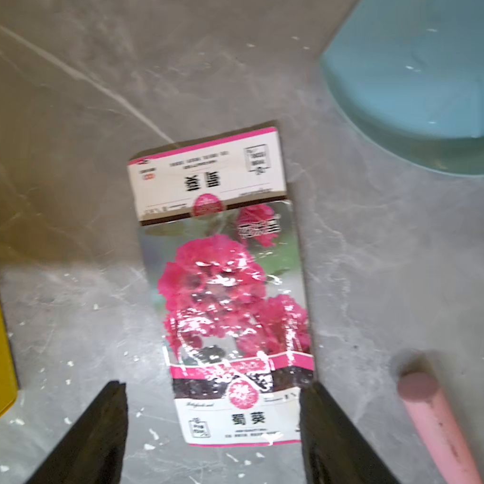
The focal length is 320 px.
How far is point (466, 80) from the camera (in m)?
0.188
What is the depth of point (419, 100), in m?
0.194
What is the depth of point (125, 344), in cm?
27.0
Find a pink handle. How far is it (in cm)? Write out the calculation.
Position in the image: (421, 393)
Endpoints: (426, 446), (460, 429)
Apparent size = sqrt((460 - 426)^2 + (446 - 429)^2) = 38 px
Real size ≈ 2.3 cm
Distance = focal length * real size / apparent size = 320 * 2.3 / 38 = 19.4 cm
